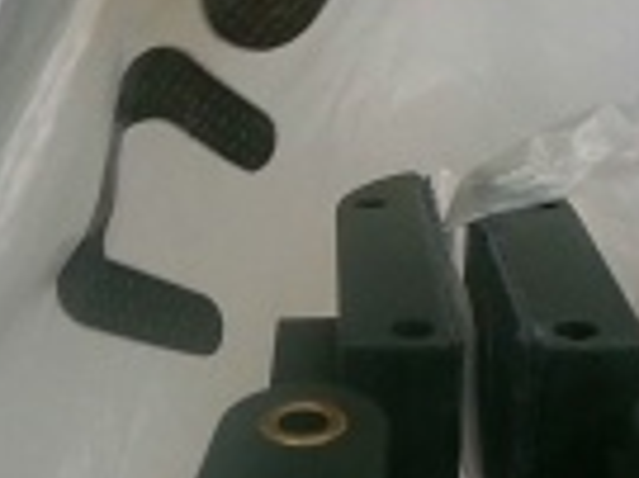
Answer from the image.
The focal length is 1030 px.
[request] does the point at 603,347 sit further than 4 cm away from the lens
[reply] Yes
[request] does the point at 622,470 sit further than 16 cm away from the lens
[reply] No
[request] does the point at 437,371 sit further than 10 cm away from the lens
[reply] No
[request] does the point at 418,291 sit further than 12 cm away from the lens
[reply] No
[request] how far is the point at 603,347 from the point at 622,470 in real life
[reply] 0.4 in
